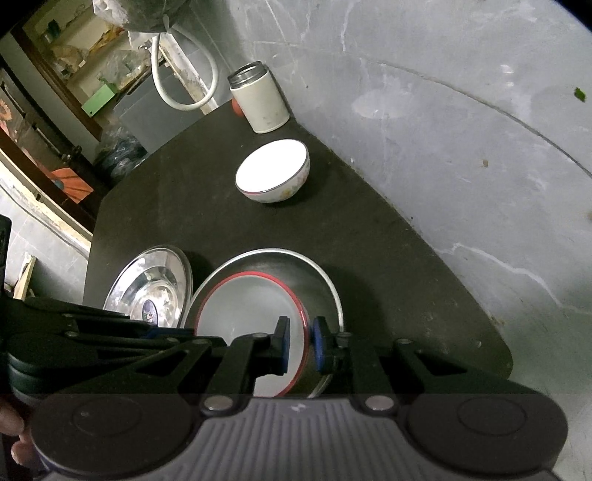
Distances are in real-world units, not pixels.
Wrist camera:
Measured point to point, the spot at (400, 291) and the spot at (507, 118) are 0.152 metres apart.
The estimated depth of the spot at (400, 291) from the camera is 0.204 metres.
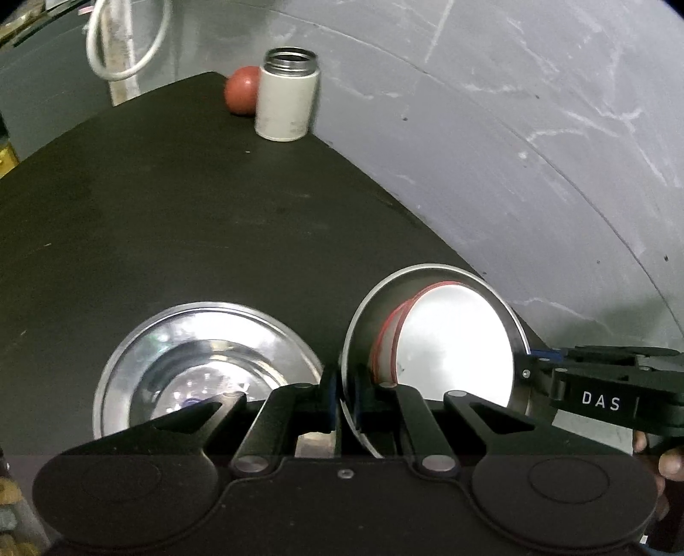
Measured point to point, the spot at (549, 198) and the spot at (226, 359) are 0.283 metres apart.
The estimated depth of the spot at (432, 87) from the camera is 0.237 metres.
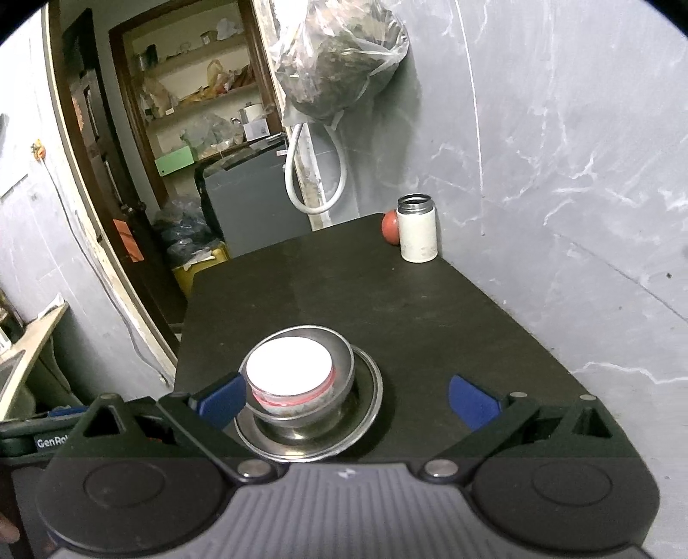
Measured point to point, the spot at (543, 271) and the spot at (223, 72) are 2.159 metres apart.
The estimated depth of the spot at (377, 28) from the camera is 0.337 metres.
